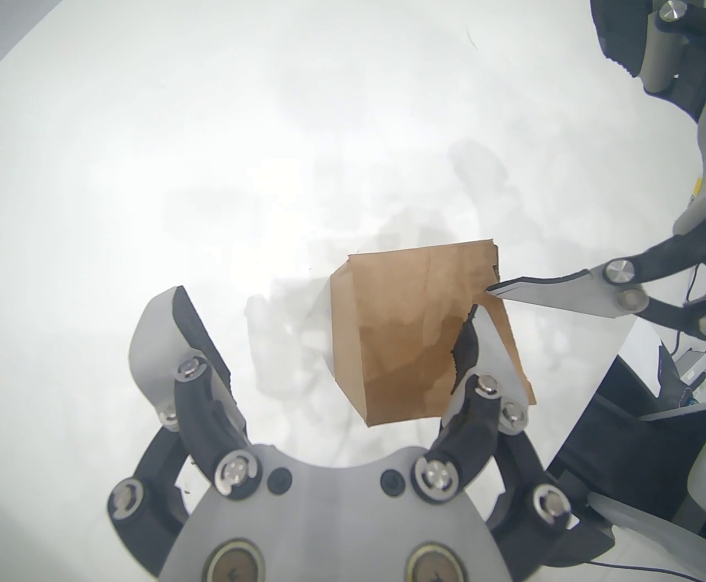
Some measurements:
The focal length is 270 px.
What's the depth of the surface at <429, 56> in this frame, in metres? Roughly 0.220 metres from the viewpoint.
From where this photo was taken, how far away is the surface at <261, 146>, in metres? I'd say 0.200 metres.
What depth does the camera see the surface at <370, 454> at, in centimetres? It's roughly 20.7 centimetres from the lens.
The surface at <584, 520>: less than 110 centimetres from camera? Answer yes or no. yes
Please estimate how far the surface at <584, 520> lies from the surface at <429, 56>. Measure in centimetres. That's roughly 85.5 centimetres.
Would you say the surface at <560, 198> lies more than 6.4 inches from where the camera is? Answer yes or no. yes
